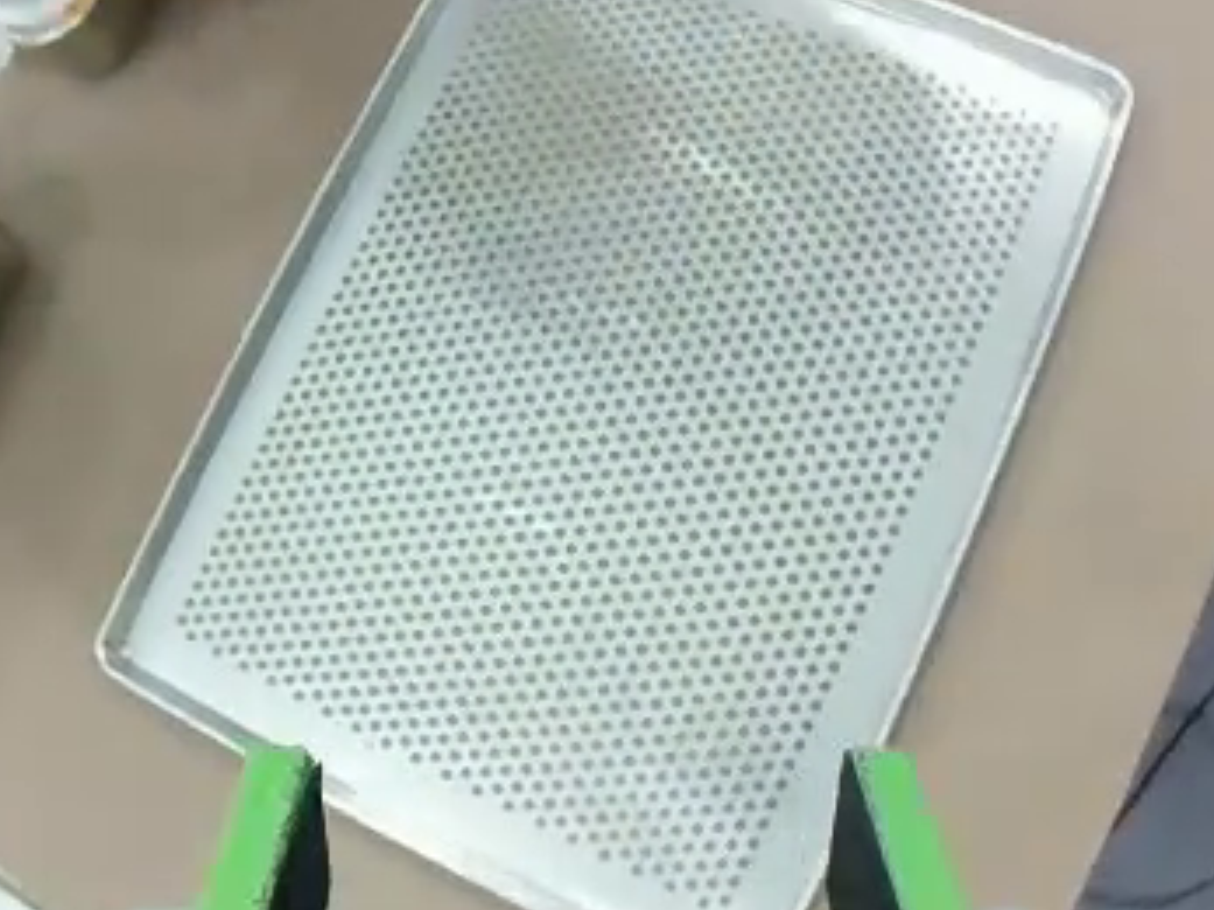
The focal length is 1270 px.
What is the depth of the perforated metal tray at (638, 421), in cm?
53.1
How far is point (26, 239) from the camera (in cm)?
57.3
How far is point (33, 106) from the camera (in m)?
0.590
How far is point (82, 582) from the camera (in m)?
0.531
